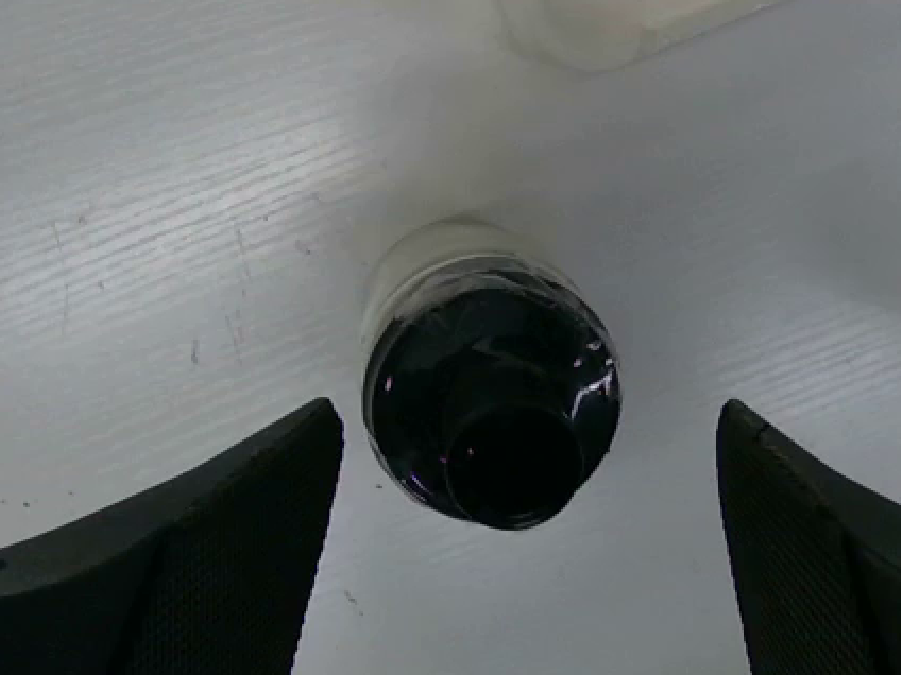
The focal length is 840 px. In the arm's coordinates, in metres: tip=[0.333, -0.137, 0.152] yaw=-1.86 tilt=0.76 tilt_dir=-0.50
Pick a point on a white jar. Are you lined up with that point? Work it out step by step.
White jar: at (496, 402)
Going straight down, the gripper lands at: (518, 403)
Offset right in the picture ≈ -0.004 m
Offset up in the picture ≈ 0.000 m
Picture right, in the arm's axes = (cos(yaw), sin(yaw)) = (cos(-1.86), sin(-1.86)) = (-0.285, -0.958)
Picture up, in the arm's axes = (-sin(yaw), cos(yaw)) = (0.958, -0.285)
Move = offset right * picture right + offset up * picture up = -0.004 * (-0.285, -0.958) + 0.000 * (0.958, -0.285) = (0.001, 0.004) m
Goal = tip + move = (0.333, -0.137) + (0.001, 0.004) = (0.334, -0.133) m
Length of the move = sqrt(0.001^2 + 0.004^2) = 0.004 m
Lined up (within 0.02 m)? 0.004 < 0.02, so yes
